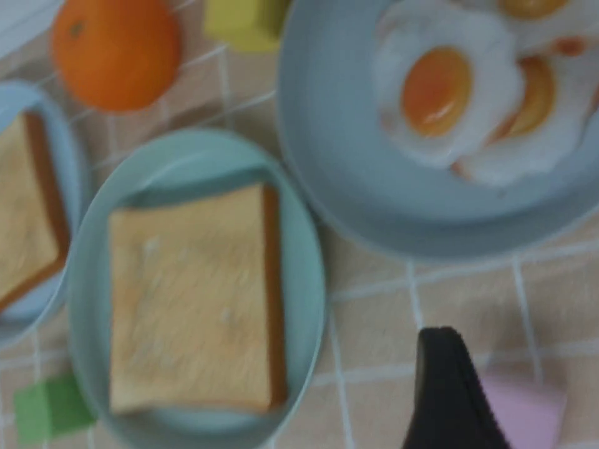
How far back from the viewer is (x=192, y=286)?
319 mm

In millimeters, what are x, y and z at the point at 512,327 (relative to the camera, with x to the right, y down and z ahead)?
(94, 46, 248)

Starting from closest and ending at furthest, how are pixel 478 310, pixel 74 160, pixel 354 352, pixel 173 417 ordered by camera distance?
pixel 478 310 → pixel 354 352 → pixel 173 417 → pixel 74 160

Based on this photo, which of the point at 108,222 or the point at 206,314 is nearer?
the point at 206,314

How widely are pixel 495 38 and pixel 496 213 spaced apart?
77 millimetres

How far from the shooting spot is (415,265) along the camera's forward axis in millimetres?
273

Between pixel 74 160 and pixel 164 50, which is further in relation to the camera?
pixel 74 160

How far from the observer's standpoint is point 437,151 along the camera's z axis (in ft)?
0.857

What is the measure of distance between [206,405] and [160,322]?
5.5 cm

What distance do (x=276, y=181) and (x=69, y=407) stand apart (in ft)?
0.654

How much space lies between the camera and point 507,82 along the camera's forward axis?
0.788 feet

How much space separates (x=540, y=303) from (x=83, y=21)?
0.284 meters

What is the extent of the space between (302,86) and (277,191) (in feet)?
0.189

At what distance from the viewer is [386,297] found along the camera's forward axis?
27.9cm

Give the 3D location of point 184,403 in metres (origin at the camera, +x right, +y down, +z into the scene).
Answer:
(-0.064, 0.100, 0.315)

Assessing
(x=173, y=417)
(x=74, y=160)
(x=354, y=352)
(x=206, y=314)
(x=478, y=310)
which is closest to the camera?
(x=478, y=310)

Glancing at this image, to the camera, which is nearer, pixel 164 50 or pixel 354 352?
pixel 354 352

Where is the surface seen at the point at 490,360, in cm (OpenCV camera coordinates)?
(8.6, 6.1, 25.1)

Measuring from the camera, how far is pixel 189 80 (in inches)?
14.17

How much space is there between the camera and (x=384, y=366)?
27.7 cm

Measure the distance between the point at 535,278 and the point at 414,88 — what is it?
10.1 centimetres

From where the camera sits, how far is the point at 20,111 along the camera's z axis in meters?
0.430

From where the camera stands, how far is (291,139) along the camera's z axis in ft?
0.979
